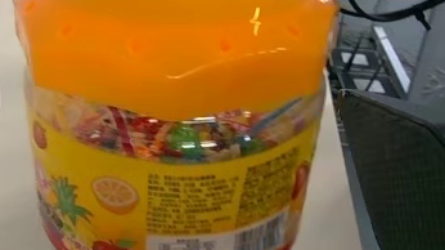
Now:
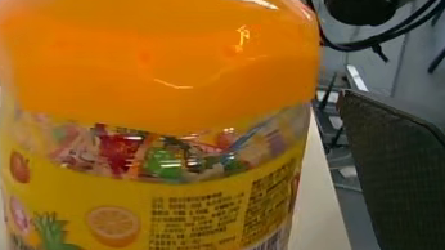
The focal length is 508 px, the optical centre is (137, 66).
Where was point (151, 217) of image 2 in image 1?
[147, 191]
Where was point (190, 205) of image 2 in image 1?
[184, 184]
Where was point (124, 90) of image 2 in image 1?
[120, 78]
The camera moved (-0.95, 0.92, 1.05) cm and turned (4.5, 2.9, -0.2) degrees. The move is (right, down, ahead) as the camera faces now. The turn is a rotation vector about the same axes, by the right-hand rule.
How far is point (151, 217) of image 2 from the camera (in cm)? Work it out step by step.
Same point in image 1: (147, 191)
Lens distortion: small
With the camera's turn undone = (147, 191) rotated by (-4.5, -2.9, 0.2) degrees = (121, 234)
Shift in x = 121 - 151 = -30 px
Pixels from centre = 121 - 137 = -16 px
Depth = (focal length · move right - pixels from centre · move ahead) / shift = (508 · (-0.95) - (-16) · 1.05) / (-30) = (-482.6 - (-16.8)) / (-30) = -465.8 / (-30) = 15.5 cm
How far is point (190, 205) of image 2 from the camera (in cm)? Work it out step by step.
Same point in image 1: (184, 184)
Lens distortion: small
With the camera's turn undone = (184, 184) rotated by (-4.5, -2.9, 0.2) degrees = (158, 227)
Shift in x = 158 - 190 = -32 px
Pixels from centre = 158 - 137 = 21 px
Depth = (focal length · move right - pixels from centre · move ahead) / shift = (508 · (-0.95) - 21 · 1.05) / (-32) = (-482.6 - 22.05) / (-32) = -504.65 / (-32) = 15.8 cm
